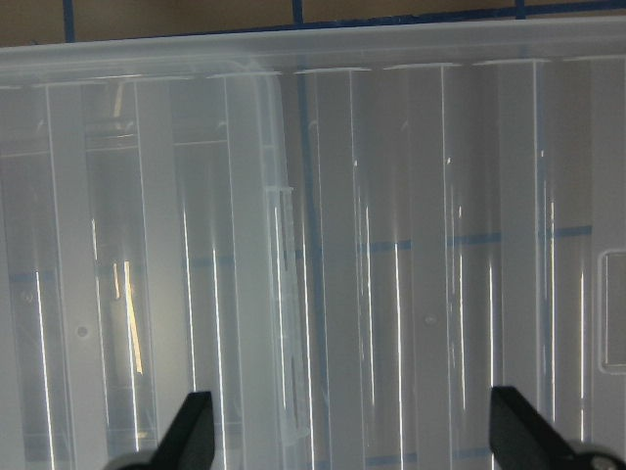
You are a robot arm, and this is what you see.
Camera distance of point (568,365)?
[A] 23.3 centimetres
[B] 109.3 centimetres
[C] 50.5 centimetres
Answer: [C] 50.5 centimetres
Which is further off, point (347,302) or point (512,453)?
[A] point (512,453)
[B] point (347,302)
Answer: [B] point (347,302)
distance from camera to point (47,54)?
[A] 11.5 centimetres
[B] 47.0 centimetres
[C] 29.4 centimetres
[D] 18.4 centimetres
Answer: [C] 29.4 centimetres
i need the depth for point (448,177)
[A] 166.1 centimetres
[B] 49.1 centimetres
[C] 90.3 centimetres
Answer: [B] 49.1 centimetres
